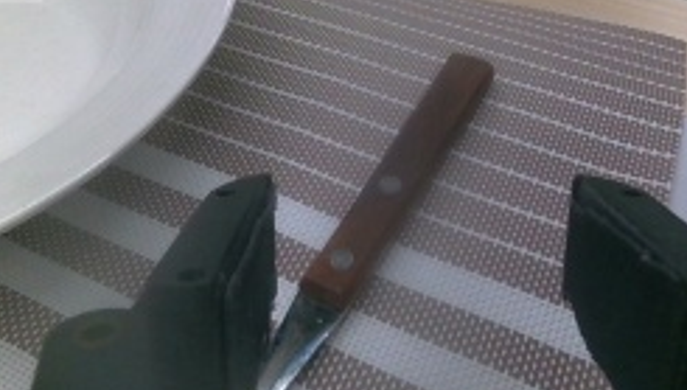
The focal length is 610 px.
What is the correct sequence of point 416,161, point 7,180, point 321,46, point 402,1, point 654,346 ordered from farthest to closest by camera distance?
1. point 402,1
2. point 321,46
3. point 416,161
4. point 7,180
5. point 654,346

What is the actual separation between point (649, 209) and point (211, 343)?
6.4 centimetres

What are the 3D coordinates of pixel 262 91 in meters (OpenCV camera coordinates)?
(-0.027, -0.034, 0.202)

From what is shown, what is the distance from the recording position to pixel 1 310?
0.155 m

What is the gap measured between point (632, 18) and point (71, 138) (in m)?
0.219

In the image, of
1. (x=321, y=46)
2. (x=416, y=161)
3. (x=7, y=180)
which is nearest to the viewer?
(x=7, y=180)

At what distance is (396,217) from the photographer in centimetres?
16.0

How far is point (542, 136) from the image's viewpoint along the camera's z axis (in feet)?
0.606

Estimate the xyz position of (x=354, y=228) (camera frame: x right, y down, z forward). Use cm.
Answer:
(0.3, 0.9, 15.6)

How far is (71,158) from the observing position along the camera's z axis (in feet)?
0.463

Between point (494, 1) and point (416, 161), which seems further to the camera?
point (494, 1)

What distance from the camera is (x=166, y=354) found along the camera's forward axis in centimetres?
7.1

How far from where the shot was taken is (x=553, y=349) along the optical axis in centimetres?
14.2

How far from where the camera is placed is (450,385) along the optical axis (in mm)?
138

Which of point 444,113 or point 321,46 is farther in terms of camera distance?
point 321,46

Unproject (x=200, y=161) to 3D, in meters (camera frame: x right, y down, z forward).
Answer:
(-0.042, -0.010, 0.183)

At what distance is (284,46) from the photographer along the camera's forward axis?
0.709 feet

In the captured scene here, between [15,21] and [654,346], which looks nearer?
[654,346]

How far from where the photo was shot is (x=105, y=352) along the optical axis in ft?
0.214

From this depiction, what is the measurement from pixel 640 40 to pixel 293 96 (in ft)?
0.456

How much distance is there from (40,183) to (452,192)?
0.342 feet

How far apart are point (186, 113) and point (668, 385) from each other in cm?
16.0

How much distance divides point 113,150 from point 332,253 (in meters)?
0.056
